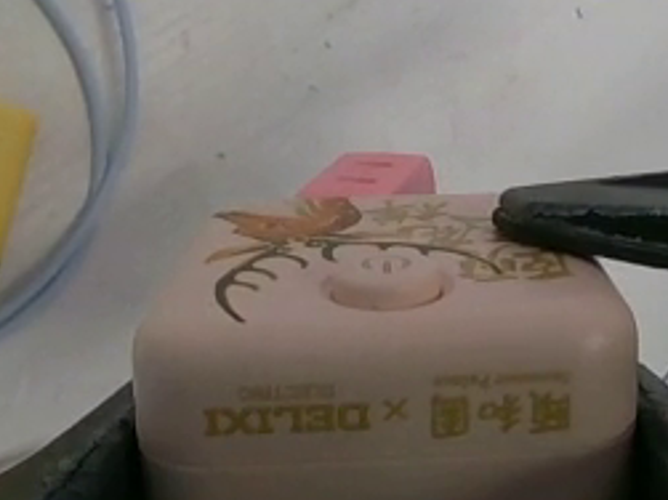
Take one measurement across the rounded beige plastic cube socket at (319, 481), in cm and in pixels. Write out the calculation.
Real size ≈ 5.1 cm
Edge pixels: (147, 481), (626, 481)
Apparent size = 626 - 147 = 479 px
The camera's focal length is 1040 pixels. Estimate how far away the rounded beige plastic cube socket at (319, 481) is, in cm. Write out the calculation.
Distance from the camera = focal length * real size / apparent size = 1040 * 5.1 / 479 = 11.1 cm
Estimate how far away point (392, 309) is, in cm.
11.1
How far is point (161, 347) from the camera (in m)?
0.106
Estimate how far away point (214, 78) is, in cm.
27.3
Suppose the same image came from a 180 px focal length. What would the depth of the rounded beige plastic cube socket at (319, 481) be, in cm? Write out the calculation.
Distance from the camera = focal length * real size / apparent size = 180 * 5.1 / 479 = 1.9 cm
